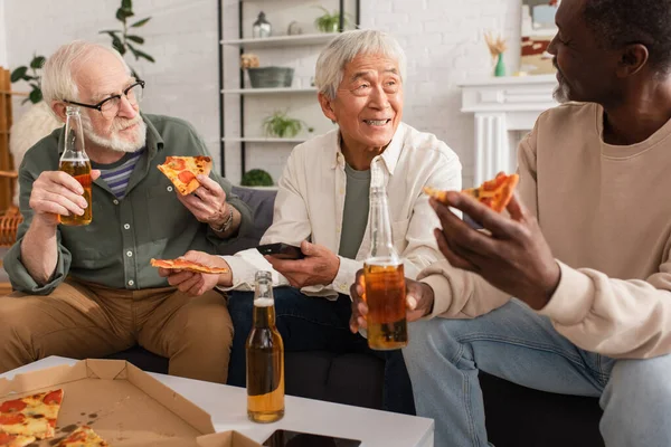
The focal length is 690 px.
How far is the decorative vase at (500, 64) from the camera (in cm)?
490.0
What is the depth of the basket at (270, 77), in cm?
561.3
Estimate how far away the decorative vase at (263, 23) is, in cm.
567.2
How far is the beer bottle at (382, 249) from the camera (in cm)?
131.2
